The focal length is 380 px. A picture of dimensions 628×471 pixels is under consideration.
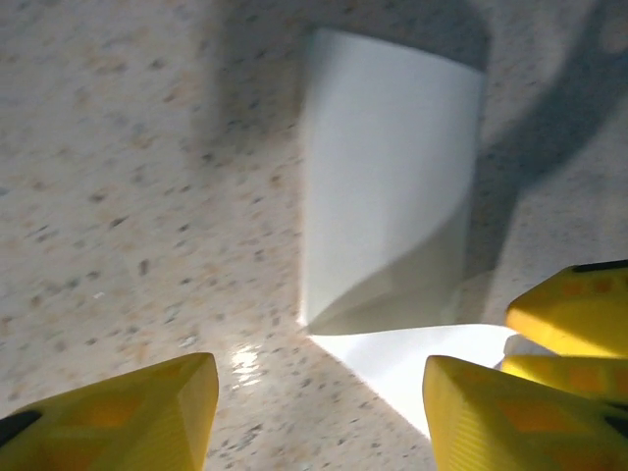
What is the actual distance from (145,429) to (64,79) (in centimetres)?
7.8

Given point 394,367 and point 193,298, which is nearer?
point 193,298

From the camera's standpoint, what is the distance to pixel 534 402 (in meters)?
0.070

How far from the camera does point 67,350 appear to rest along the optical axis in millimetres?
97

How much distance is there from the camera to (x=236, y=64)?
0.360ft

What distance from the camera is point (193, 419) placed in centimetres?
8.0

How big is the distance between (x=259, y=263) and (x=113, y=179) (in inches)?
1.97

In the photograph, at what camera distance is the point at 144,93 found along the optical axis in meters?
0.097

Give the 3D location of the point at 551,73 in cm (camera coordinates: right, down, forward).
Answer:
(13.4, -9.1, 21.2)

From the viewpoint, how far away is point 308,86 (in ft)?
0.409

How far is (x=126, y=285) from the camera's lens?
0.103 m

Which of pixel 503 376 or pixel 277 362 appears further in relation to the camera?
pixel 277 362

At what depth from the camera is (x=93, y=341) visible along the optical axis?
0.101m

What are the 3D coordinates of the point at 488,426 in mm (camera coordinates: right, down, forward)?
(28, 31, 61)

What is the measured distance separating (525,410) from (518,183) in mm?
171

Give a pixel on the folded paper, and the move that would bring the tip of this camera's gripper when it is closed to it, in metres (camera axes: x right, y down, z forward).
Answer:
(389,186), offset (0.029, -0.054, 0.061)

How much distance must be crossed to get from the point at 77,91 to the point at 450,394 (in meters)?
0.107

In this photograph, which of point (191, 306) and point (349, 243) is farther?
point (349, 243)
